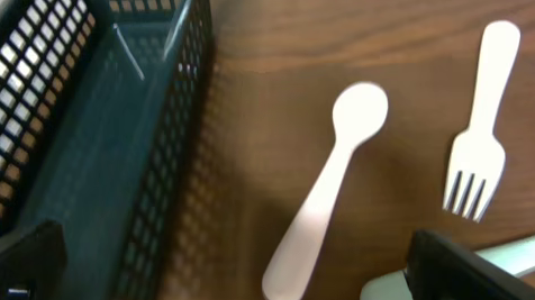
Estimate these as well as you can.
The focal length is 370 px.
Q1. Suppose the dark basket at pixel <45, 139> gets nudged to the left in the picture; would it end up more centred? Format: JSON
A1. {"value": "no"}

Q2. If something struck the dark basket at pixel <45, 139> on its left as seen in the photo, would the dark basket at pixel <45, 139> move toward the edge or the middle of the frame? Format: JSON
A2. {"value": "the middle"}

